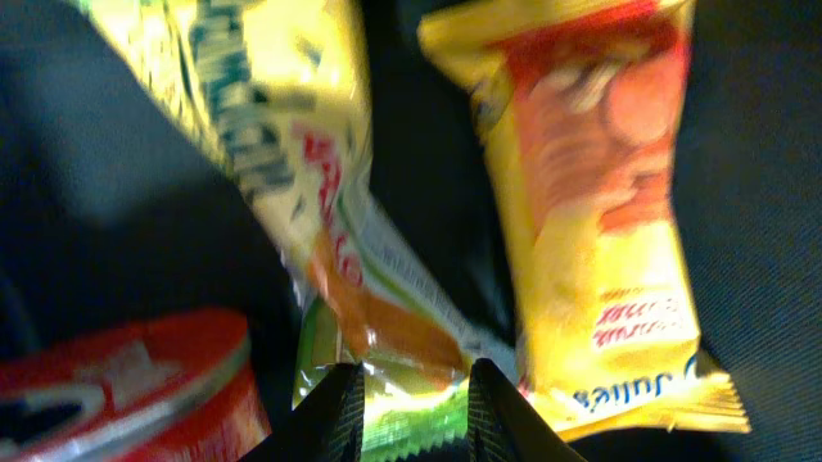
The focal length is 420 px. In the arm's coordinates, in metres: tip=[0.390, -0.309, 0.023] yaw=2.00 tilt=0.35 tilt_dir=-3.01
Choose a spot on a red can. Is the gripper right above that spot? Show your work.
Red can: at (152, 397)
Where the gripper would land: (410, 379)
Gap right in the image ≈ -0.046 m
Gap up in the image ≈ 0.007 m, after correcting for the viewing angle (in raw pixels, the point is below the landing spot)
Image right, in the arm's axes = (cos(yaw), sin(yaw)) = (cos(2.00), sin(2.00)) = (-0.416, 0.909)
Image up, in the arm's axes = (-sin(yaw), cos(yaw)) = (-0.909, -0.416)
Move = gap right × image right + gap up × image up = -0.046 × (-0.416, 0.909) + 0.007 × (-0.909, -0.416) = (0.013, -0.045) m
Target = tip + move = (0.390, -0.309) + (0.013, -0.045) = (0.403, -0.354) m
Length of the move = √(0.013² + (-0.045)²) = 0.047 m
Lined up (within 0.02 m)? 0.047 ≥ 0.02, so no
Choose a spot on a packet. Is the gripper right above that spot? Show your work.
Packet: at (569, 66)
Where the gripper would land: (410, 379)
Gap right in the image ≈ 0.034 m
Gap up in the image ≈ 0.069 m
Image right, in the arm's axes = (cos(yaw), sin(yaw)) = (cos(2.00), sin(2.00)) = (-0.416, 0.909)
Image up, in the arm's axes = (-sin(yaw), cos(yaw)) = (-0.909, -0.416)
Move = gap right × image right + gap up × image up = 0.034 × (-0.416, 0.909) + 0.069 × (-0.909, -0.416) = (-0.077, 0.002) m
Target = tip + move = (0.390, -0.309) + (-0.077, 0.002) = (0.313, -0.307) m
Length of the move = √((-0.077)² + 0.002²) = 0.077 m
Lined up (within 0.02 m)? 0.077 ≥ 0.02, so no
